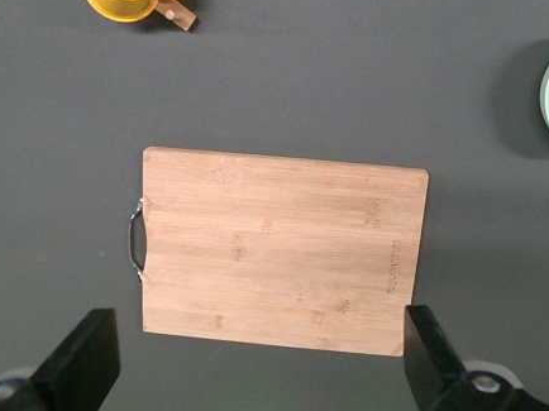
How far off is the wooden cutting board seen at (283,249) from the hand's fingertips? Measure in cm. 42.8
